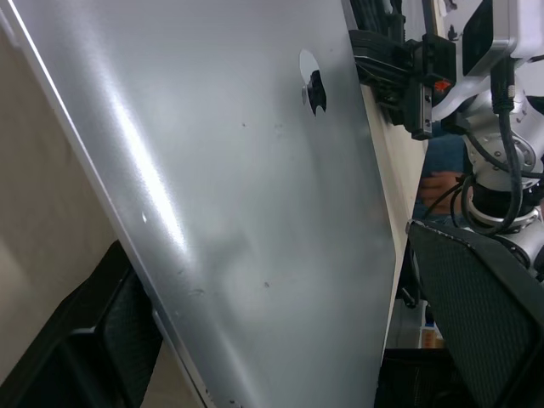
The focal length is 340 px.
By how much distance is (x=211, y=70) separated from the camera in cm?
8.8

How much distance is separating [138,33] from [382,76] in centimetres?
26.1

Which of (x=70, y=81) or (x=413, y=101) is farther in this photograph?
(x=413, y=101)

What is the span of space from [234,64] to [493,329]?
0.092m

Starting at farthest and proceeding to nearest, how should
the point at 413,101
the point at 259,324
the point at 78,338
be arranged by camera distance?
the point at 413,101
the point at 259,324
the point at 78,338

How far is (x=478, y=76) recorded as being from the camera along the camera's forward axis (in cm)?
24.7

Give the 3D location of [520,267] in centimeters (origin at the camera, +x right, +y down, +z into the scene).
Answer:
(5.1, 1.3, 6.7)

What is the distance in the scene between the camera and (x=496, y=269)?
66 millimetres

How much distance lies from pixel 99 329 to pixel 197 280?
2.1 centimetres

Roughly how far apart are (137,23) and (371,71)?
25.2cm

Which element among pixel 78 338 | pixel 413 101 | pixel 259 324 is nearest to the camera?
pixel 78 338

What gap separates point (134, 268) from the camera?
0.066 meters

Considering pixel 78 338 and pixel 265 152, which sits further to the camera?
pixel 265 152

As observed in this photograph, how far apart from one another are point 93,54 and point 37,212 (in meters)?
0.041

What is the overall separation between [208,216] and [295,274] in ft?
0.133

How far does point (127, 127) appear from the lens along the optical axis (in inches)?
2.58

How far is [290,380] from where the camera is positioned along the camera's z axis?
92mm

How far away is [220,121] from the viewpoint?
0.285 ft

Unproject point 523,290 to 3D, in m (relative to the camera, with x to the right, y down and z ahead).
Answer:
(0.048, 0.017, 0.062)

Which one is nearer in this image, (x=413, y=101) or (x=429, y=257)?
(x=429, y=257)

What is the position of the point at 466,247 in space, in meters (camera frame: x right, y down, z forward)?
(0.044, 0.010, 0.074)

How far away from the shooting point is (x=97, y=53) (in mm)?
63

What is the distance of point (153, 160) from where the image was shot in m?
0.069
